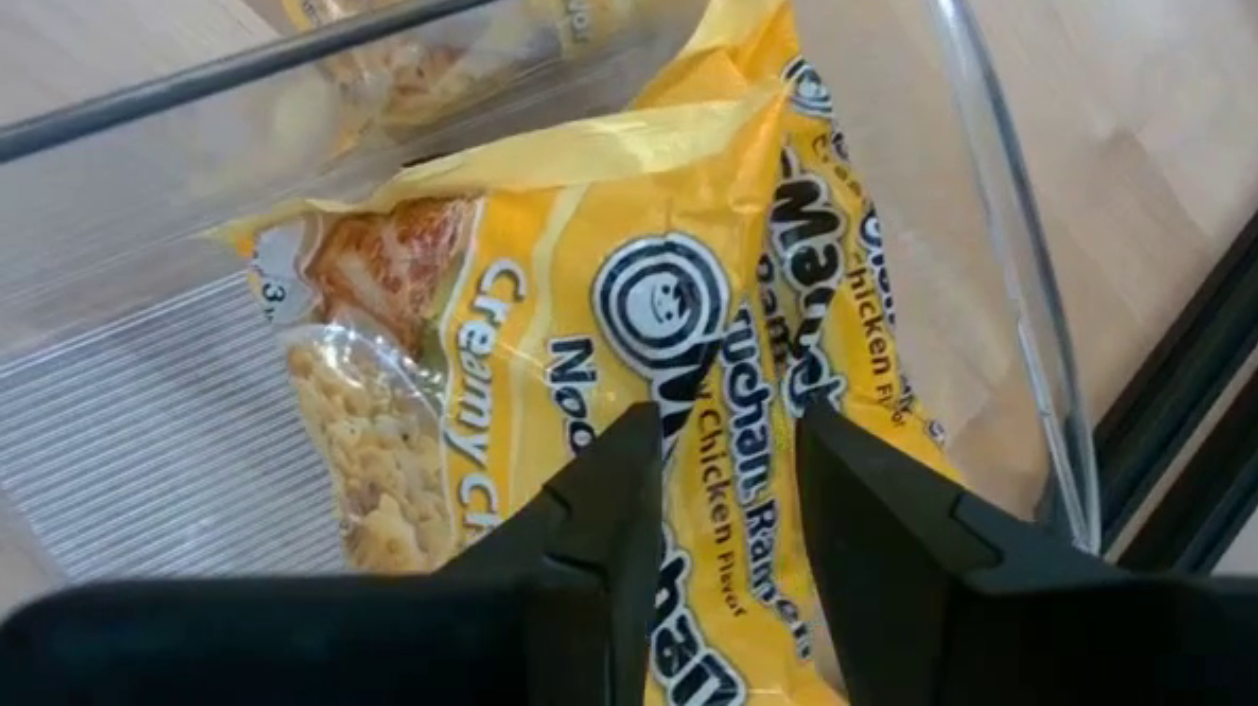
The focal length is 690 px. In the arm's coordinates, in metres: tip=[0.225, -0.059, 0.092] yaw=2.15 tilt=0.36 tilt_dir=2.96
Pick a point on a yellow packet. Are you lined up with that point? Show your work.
Yellow packet: pixel (635, 306)
Going straight down, the gripper lands at: (717, 423)
Offset right in the image: about -0.015 m
Offset up in the image: about 0.022 m
Image right, in the arm's axes = (cos(yaw), sin(yaw)) = (cos(2.15), sin(2.15)) = (-0.547, 0.837)
Image up, in the arm's axes = (-sin(yaw), cos(yaw)) = (-0.837, -0.547)
Move = offset right * image right + offset up * image up = -0.015 * (-0.547, 0.837) + 0.022 * (-0.837, -0.547) = (-0.010, -0.025) m
New position = tip + move = (0.225, -0.059) + (-0.010, -0.025) = (0.215, -0.084) m
Length of the move = sqrt((-0.010)^2 + (-0.025)^2) = 0.027 m
Lined up (within 0.02 m)? 0.027 >= 0.02, so no
